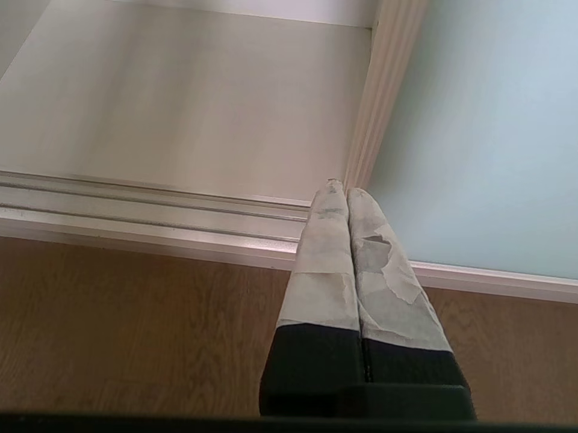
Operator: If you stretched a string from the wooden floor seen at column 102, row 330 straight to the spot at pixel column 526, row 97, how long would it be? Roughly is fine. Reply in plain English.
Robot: Estimated: 70 centimeters.
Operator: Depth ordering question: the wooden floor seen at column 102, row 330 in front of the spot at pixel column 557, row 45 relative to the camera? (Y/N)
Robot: N.
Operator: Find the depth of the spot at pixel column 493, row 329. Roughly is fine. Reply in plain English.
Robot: It's 67 centimeters away.
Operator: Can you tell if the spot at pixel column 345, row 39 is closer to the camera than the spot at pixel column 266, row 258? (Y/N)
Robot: N.
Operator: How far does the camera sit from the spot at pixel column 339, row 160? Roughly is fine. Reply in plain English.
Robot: Close to 73 centimeters.
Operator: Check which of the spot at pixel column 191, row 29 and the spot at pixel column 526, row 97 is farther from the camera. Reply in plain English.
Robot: The spot at pixel column 191, row 29, by depth.
